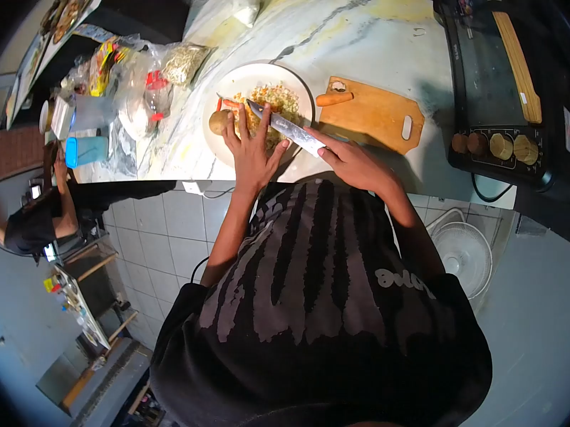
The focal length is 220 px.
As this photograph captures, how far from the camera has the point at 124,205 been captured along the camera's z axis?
175.8 cm

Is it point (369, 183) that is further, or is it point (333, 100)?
point (333, 100)

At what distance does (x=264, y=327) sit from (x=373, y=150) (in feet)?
1.38

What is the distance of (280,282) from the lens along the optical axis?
215mm

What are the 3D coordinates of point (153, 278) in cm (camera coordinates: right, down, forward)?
(-140.5, 67.4, 195.7)

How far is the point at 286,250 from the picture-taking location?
258 millimetres

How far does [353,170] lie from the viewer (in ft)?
1.05

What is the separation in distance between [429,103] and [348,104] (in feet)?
0.68

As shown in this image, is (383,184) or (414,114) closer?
(383,184)

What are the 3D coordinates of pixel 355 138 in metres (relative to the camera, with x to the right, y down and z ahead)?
(0.150, -0.163, 0.435)

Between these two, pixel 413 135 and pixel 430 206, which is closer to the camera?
pixel 413 135

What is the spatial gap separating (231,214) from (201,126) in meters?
0.24

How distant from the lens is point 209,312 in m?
0.20

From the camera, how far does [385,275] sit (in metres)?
0.22

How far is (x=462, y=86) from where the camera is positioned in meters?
0.31

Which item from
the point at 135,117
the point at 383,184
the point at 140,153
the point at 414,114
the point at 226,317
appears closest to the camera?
the point at 226,317

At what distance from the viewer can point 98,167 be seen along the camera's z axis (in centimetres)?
58.9

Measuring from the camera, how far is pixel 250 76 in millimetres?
431

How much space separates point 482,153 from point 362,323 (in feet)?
1.24

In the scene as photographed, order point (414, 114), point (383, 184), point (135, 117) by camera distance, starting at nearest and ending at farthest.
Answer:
point (383, 184)
point (414, 114)
point (135, 117)

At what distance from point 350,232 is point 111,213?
248.0 centimetres

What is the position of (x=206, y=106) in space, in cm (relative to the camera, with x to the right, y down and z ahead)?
(-19.2, -26.1, 46.4)

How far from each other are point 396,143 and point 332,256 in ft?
1.06
